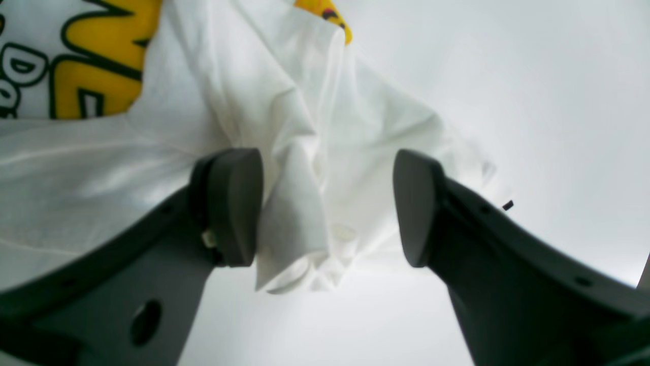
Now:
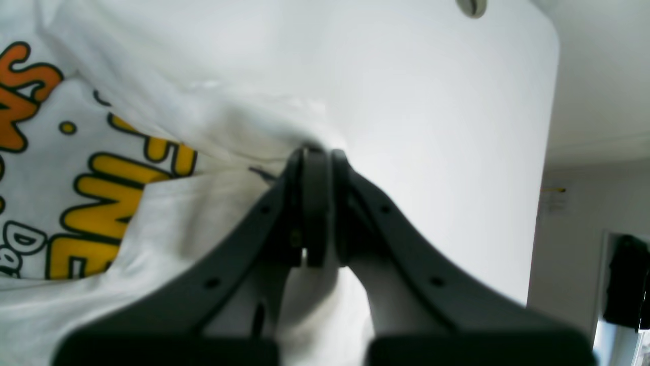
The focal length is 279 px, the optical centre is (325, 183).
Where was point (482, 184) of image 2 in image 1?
[647, 107]
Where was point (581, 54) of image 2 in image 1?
out of view
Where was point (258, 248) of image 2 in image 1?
on the gripper
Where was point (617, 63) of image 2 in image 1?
out of view
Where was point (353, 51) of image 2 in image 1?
out of view
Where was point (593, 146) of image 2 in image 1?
out of view
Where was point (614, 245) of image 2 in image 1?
out of view
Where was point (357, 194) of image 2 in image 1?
on the gripper
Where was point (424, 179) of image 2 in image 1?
[575, 87]
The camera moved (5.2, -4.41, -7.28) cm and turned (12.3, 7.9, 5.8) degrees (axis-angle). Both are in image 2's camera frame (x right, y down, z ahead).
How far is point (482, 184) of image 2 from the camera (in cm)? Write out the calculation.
Match in image 1: (647, 107)
Lens distortion: too large to triangulate
Depth by eye ~ 40.4 cm
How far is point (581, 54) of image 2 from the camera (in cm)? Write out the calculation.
Match in image 1: out of view, so can't triangulate
Depth by eye ~ 67.5 cm
